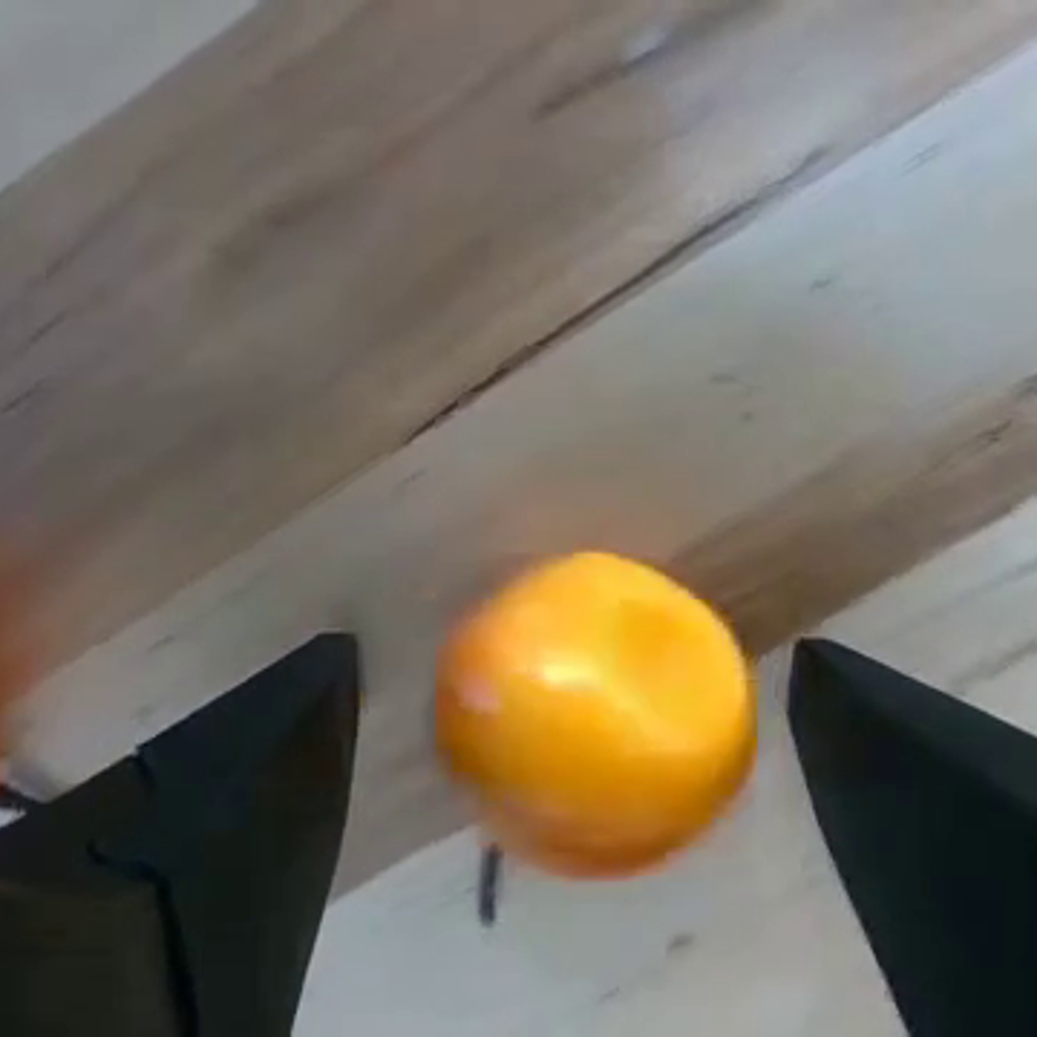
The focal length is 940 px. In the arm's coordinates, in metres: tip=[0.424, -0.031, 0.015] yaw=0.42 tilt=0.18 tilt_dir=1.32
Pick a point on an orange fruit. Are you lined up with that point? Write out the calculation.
Orange fruit: pixel (591, 675)
Where the gripper would land: (573, 689)
Gap right in the image: about -0.001 m
Gap up in the image: about 0.008 m
Image right, in the arm's axes = (cos(yaw), sin(yaw)) = (cos(0.42), sin(0.42)) = (0.913, 0.408)
Image up, in the arm's axes = (-sin(yaw), cos(yaw)) = (-0.408, 0.913)
Move = gap right * image right + gap up * image up = -0.001 * (0.913, 0.408) + 0.008 * (-0.408, 0.913) = (-0.004, 0.007) m
New position = tip + move = (0.424, -0.031) + (-0.004, 0.007) = (0.420, -0.024) m
Length of the move = sqrt((-0.004)^2 + 0.007^2) = 0.008 m
Lined up (within 0.02 m)? 0.008 < 0.02, so yes
